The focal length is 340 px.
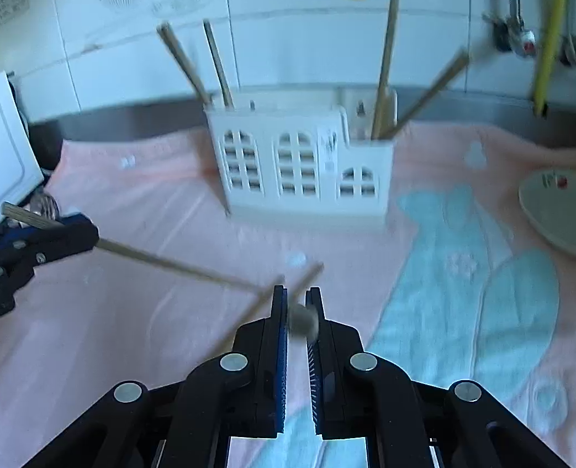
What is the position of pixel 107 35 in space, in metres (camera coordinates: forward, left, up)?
(0.428, 0.299, 0.319)

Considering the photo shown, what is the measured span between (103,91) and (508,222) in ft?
2.165

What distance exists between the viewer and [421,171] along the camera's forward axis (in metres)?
0.448

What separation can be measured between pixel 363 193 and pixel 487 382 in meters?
0.221

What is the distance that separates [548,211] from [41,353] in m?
0.613

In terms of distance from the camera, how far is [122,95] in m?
0.500

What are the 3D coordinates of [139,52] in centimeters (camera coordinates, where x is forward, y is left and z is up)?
(44.5, 23.7, 28.4)

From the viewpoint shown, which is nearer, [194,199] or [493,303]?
[493,303]

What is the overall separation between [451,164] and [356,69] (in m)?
0.191

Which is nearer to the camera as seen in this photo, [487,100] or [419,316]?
[419,316]

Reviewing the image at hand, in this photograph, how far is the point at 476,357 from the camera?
23.7cm

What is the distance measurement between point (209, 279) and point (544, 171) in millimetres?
463

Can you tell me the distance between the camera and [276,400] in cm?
6.6

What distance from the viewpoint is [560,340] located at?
22.3 centimetres

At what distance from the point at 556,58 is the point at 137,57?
650 millimetres

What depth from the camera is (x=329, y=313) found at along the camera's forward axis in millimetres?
296

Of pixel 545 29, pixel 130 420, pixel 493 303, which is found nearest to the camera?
pixel 130 420

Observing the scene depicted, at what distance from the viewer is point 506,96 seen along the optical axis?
15.39 inches

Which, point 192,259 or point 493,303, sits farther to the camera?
point 192,259

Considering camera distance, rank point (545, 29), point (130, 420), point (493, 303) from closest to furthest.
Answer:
point (130, 420) < point (493, 303) < point (545, 29)

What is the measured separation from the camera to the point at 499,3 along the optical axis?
0.309m

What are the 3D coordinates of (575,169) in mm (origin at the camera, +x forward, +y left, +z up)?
(362, -426, 87)

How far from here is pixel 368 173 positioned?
330 millimetres
